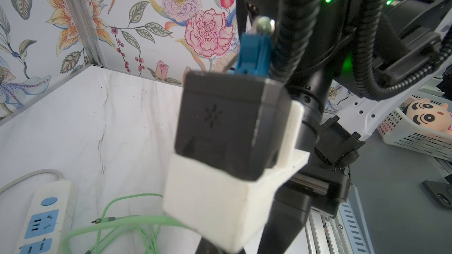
side shift to align with the power strip located at (36, 232)	left 27.0 cm
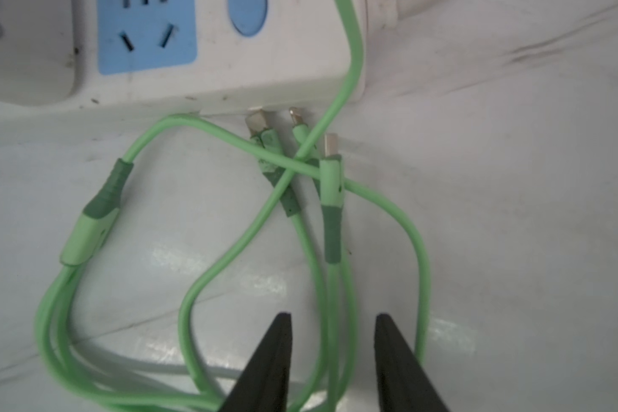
side shift to align with the power strip located at (243, 39)	left 2.9 cm
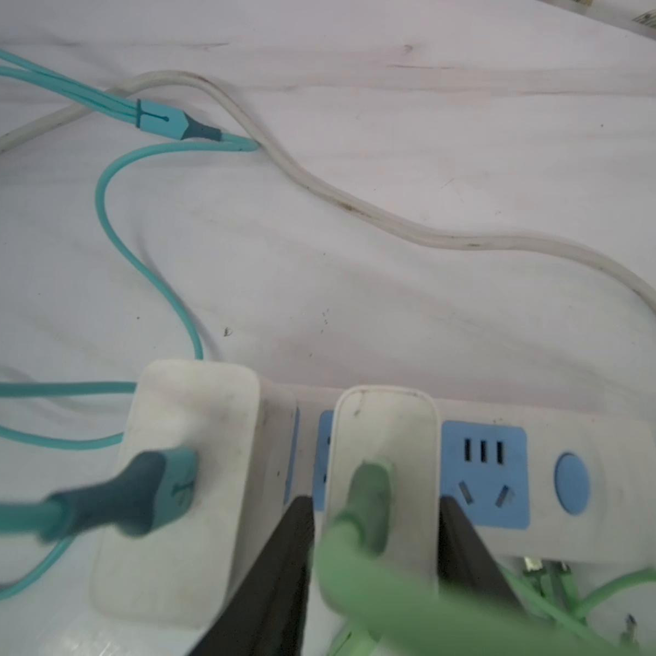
side shift to align with the white strip located at (598, 442)	right 8.7 cm
